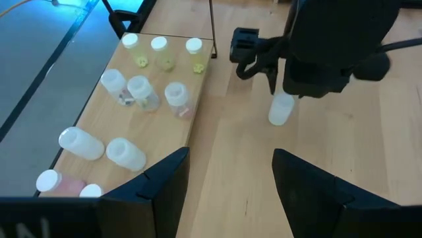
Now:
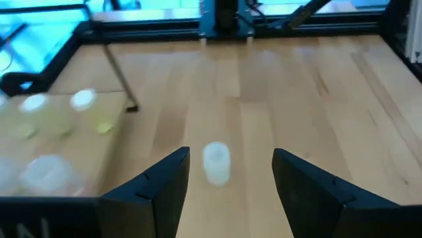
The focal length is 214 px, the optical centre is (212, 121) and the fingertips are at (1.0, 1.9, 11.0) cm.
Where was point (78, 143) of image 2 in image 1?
[180, 77]
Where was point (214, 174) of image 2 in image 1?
[278, 116]
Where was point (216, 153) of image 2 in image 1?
[284, 101]
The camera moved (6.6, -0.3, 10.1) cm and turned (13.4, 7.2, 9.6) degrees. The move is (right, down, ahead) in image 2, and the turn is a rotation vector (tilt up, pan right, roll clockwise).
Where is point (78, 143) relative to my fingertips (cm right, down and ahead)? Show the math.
In image 1: (180, 77)
Lens distortion: small
With the camera's turn undone = (180, 77) rotated by (-13.4, -7.2, -9.6) degrees = (150, 135)
Parallax in x = 150 - 78 = 72 px
Pixels from centre = 150 - 212 = -62 px
Depth = (focal length * move right - pixels from centre * move ahead) / parallax = (214 * 6.6 - (-62) * 10.1) / 72 = (1412.4 - (-626.2)) / 72 = 2038.6 / 72 = 28.3 cm
Right of the camera: about -17.9 cm
Down from the camera: about 3.0 cm
From the fingertips = (right, down, depth) - fingertips = (-17.9, 3.0, 28.3) - (1.0, 1.9, 11.0) = (-18.9, 1.1, 17.3) cm
Would closing now pinch that exact spot? no
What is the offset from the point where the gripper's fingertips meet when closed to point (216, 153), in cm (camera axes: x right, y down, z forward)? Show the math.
In image 1: (284, 101)
Lens distortion: small
With the camera's turn undone = (284, 101) rotated by (-13.4, -7.2, -9.6) degrees = (255, 142)
Parallax in x = 255 - 216 = 39 px
Pixels from centre = 255 - 212 = 43 px
Depth = (focal length * move right - pixels from centre * move ahead) / parallax = (214 * 6.6 - 43 * 10.1) / 39 = (1412.4 - 434.3) / 39 = 978.1 / 39 = 25.1 cm
Right of the camera = (x - centre x) * depth / focal length = (216 - 212) * 25.1 / 214 = 0.5 cm
Down from the camera = (y - centre y) * depth / focal length = (153 - 121) * 25.1 / 214 = 3.8 cm
From the fingertips = (right, down, depth) - fingertips = (0.5, 3.8, 25.1) - (1.0, 1.9, 11.0) = (-0.5, 1.9, 14.1) cm
Would closing now pinch that exact spot? no
